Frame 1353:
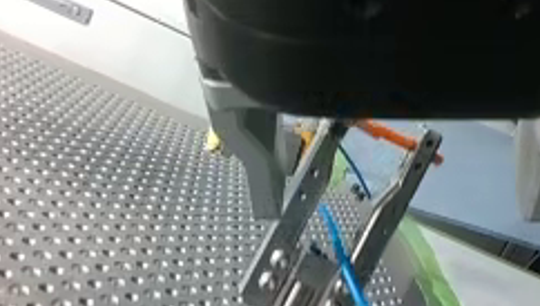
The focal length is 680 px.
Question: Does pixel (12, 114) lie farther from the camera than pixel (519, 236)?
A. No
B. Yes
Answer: A.

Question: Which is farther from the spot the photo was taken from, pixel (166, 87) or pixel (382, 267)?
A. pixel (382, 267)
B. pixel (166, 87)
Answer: B.

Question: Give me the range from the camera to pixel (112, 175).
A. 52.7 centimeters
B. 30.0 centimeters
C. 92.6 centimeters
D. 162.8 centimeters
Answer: A.

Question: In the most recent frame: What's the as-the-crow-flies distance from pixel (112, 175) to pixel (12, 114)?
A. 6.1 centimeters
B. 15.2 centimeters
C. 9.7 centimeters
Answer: C.

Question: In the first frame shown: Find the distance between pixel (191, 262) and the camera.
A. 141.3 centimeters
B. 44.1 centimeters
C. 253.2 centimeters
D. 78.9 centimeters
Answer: B.

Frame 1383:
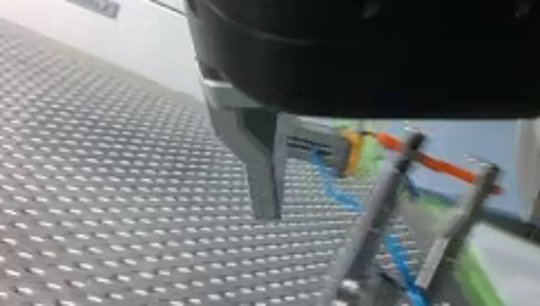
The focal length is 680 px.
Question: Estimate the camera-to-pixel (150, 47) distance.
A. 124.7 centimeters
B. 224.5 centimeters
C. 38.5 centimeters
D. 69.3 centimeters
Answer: A.

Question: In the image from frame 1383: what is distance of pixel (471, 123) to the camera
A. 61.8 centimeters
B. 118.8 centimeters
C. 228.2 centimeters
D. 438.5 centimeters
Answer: B.

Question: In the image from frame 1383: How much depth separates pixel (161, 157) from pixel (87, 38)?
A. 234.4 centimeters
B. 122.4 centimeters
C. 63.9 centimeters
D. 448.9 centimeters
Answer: C.

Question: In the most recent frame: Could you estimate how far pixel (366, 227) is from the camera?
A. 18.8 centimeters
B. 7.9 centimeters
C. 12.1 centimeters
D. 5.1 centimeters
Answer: A.

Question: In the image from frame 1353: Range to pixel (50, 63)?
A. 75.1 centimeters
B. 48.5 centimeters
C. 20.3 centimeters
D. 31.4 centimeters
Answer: A.

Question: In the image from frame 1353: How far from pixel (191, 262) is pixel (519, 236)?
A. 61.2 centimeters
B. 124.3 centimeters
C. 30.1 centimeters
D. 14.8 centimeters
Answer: A.

